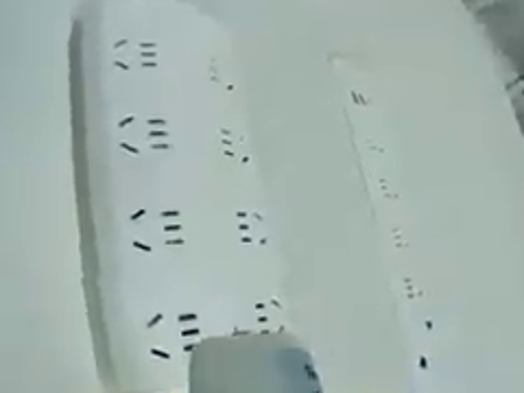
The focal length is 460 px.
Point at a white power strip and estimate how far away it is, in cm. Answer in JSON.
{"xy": [180, 204], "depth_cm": 20.4}
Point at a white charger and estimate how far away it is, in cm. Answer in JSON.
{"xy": [260, 387], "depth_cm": 11.0}
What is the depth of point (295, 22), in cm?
37.6
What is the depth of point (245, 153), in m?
0.246
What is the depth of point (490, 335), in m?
0.441
